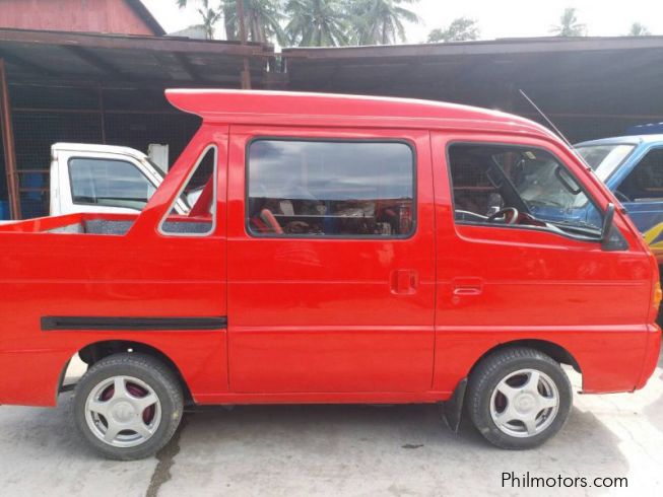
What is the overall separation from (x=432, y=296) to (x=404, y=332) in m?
0.27

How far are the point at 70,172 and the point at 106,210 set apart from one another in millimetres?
662

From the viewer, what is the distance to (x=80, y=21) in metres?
16.1

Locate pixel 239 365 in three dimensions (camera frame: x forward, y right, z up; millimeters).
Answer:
(2775, -558, -709)

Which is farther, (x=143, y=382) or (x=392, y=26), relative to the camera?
(x=392, y=26)

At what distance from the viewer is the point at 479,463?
2877 millimetres

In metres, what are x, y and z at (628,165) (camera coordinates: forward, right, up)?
(4.77, 3.09, 0.86)

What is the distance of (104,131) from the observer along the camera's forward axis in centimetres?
1022

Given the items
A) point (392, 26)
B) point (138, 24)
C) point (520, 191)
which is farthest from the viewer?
point (392, 26)

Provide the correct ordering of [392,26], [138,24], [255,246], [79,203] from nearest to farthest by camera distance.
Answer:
[255,246] → [79,203] → [138,24] → [392,26]

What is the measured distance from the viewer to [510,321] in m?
2.83

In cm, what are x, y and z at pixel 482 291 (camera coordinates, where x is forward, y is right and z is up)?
(279, 92, -26)

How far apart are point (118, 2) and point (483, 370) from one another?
65.5 feet

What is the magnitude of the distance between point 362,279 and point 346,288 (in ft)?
0.36

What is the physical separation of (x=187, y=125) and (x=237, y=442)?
946 cm

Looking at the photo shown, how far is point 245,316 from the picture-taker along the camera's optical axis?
273 centimetres

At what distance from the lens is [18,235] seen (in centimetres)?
256

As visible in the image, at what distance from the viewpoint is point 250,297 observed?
2707mm

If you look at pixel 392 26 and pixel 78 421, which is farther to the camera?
pixel 392 26

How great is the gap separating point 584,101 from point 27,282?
43.1ft

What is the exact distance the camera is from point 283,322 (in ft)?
9.00

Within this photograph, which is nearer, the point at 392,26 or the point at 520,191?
the point at 520,191

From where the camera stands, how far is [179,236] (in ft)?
8.70
